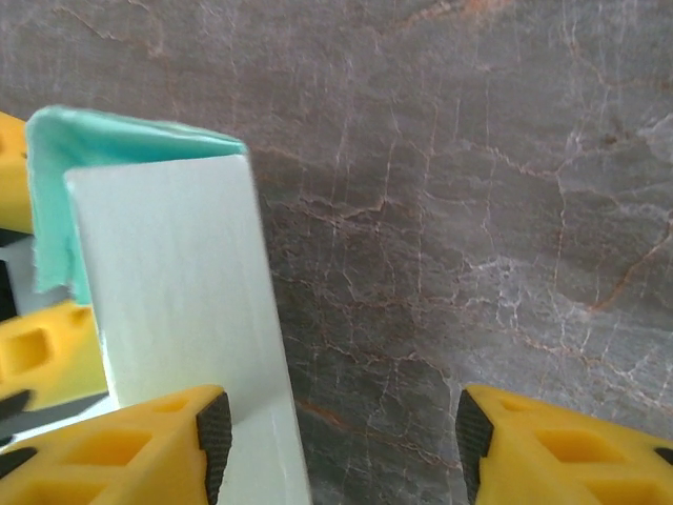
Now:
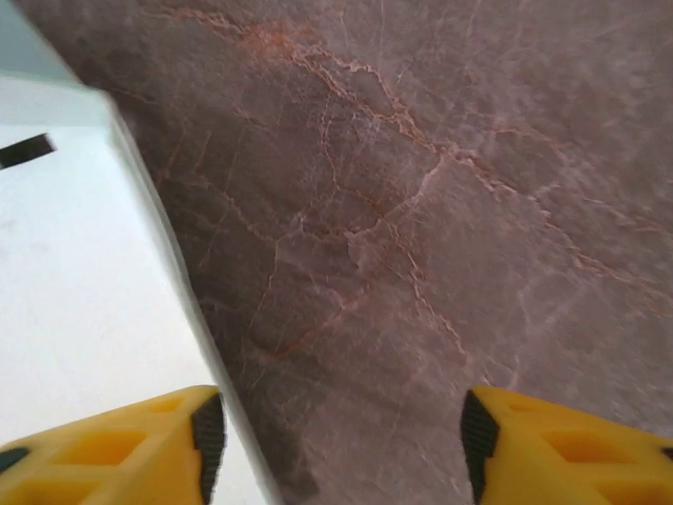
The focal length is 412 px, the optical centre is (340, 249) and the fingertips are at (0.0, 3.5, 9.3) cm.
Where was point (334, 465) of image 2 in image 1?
out of view
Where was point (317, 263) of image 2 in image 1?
[613, 180]
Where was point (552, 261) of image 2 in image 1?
out of view
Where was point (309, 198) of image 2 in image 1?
[578, 113]
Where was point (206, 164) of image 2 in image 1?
[464, 128]
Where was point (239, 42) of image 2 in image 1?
[462, 12]
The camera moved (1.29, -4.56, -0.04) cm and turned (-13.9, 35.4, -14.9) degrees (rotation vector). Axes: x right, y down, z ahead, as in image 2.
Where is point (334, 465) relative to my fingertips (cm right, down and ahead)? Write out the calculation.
In image 1: out of view, so can't triangulate
Depth by eye ≈ 16.3 cm
Right of the camera = (x - centre x) · depth / focal length = (334 - 340) · 16.3 / 412 = -0.2 cm
Down from the camera = (y - centre y) · depth / focal length = (465 - 249) · 16.3 / 412 = 8.5 cm
Offset = (right, down, depth) - fingertips = (-0.2, 8.5, 16.3) - (0.0, 3.5, 9.3) = (-0.2, 5.0, 7.0) cm
Would closing now pinch that exact spot? no
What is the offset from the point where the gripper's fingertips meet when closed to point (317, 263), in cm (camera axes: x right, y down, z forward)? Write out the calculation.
In image 1: (613, 180)
Lens distortion: small
Without the rotation = (613, 180) rotated by (13.9, -35.4, 14.9) degrees = (353, 126)
Parallax in y = 126 - 263 = -137 px
Pixels from centre = 126 - 249 = -123 px
Depth = (focal length · move down - pixels from centre · move ahead) / parallax = (412 · (-4.56) - (-123) · (-0.04)) / (-137) = (-1878.72 - 4.92) / (-137) = -1883.64 / (-137) = 13.7 cm
Right of the camera = (x - centre x) · depth / focal length = (317 - 340) · 13.7 / 412 = -0.8 cm
Down from the camera = (y - centre y) · depth / focal length = (263 - 249) · 13.7 / 412 = 0.5 cm
Offset = (right, down, depth) - fingertips = (-0.8, 0.5, 13.7) - (0.0, 3.5, 9.3) = (-0.8, -3.0, 4.4) cm
Would closing now pinch that exact spot? no
